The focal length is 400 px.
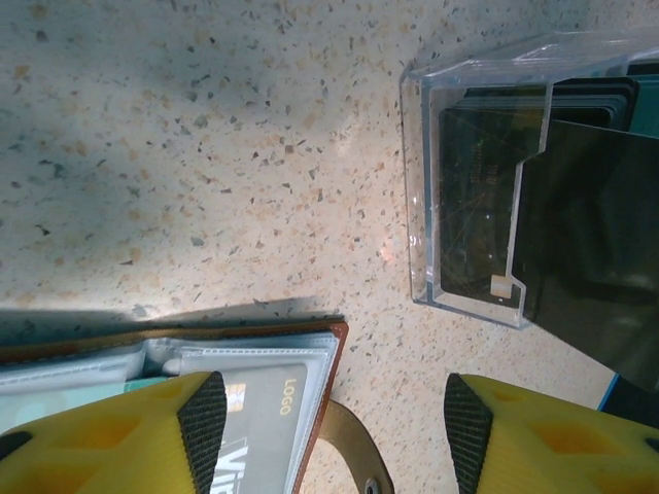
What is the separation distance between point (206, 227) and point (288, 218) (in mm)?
29

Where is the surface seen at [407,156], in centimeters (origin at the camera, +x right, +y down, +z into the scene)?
(3.1, -3.5, 15.7)

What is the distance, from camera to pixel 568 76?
0.123 metres

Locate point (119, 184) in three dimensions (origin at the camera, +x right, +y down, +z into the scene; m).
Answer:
(-0.055, -0.016, 0.104)

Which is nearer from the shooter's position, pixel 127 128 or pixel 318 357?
pixel 127 128

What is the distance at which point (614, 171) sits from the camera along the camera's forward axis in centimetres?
11.6

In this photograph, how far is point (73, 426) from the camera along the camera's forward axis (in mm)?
66

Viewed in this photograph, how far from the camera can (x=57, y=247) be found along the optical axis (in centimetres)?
10.1

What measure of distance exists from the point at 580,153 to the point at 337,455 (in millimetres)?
178

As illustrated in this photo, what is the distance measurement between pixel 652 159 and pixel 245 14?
0.117 m

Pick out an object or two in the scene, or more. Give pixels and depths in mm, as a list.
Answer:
- card holder [326, 355]: 148 mm

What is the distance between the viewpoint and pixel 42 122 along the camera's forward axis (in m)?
0.090

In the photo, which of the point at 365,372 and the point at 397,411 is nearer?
the point at 365,372

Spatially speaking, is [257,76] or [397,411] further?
[397,411]

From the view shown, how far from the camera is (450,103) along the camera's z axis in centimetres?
14.9

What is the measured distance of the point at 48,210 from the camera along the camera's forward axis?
3.81 inches

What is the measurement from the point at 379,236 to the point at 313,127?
56mm

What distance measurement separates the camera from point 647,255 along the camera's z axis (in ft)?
0.378
